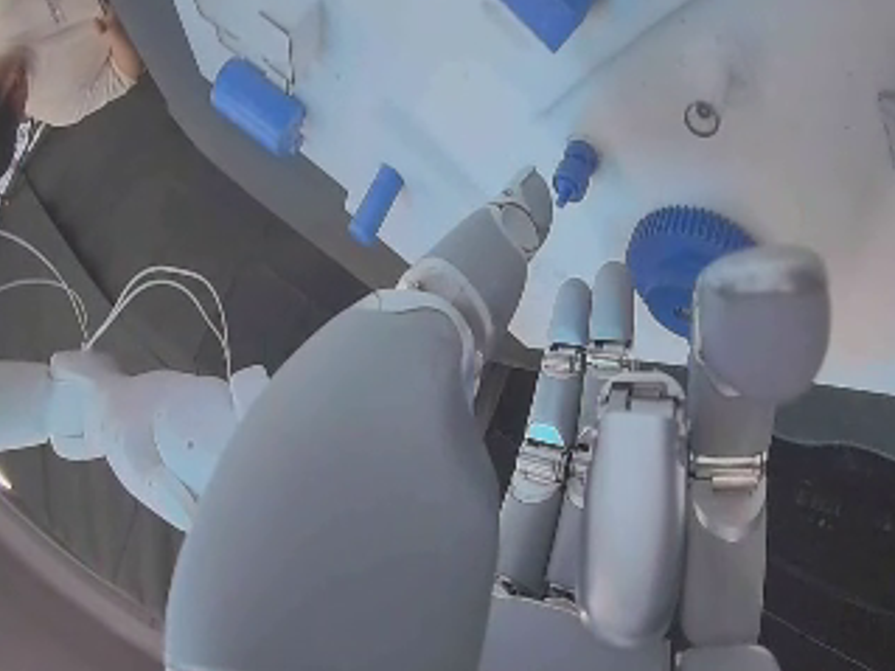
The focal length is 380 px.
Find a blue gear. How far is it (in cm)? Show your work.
Location: (685, 254)
Opposite edges: (645, 303), (714, 211)
Apparent size = √((714 - 645)² + (303 - 211)²) = 115 px
Physical size ≈ 3.7 cm
Depth = focal length · physical size / apparent size = 380 · 3.7 / 115 = 12.2 cm
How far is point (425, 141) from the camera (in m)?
0.177
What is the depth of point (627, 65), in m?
0.088
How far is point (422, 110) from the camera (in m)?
0.159
